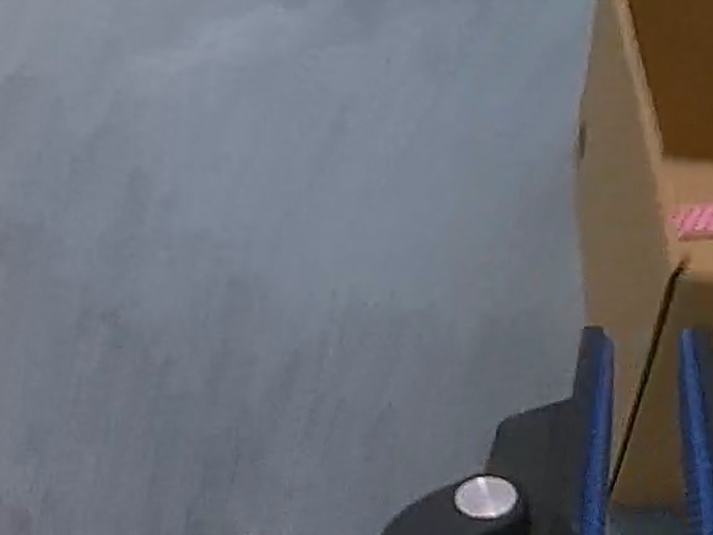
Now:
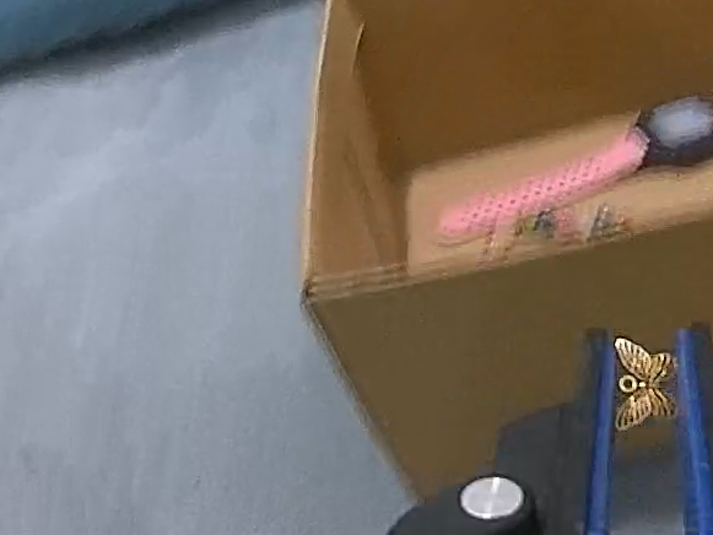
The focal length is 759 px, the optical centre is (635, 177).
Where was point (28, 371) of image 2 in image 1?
[130, 228]
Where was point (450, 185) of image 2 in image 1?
hidden
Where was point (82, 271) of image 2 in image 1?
[212, 140]
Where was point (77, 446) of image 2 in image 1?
[183, 332]
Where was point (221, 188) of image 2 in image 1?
[386, 104]
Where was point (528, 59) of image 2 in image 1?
out of view
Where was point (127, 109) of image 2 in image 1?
out of view
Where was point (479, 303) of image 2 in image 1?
out of view
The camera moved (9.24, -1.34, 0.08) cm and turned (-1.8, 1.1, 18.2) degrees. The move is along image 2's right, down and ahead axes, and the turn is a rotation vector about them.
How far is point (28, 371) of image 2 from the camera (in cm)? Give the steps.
In image 1: (130, 228)
Lens distortion: too large to triangulate
Estimated depth ≈ 28.6 cm
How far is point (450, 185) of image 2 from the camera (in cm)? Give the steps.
In image 1: hidden, so can't triangulate
Estimated depth ≈ 39.1 cm
